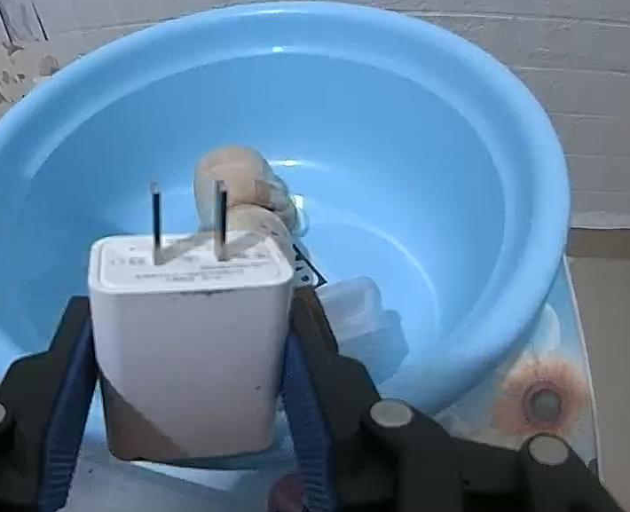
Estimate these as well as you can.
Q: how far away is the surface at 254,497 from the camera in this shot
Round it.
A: 20 cm
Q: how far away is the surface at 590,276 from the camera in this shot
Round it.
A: 92 cm
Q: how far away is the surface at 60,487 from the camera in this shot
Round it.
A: 7 cm
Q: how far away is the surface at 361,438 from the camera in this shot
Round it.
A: 8 cm
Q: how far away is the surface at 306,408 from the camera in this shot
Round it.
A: 9 cm
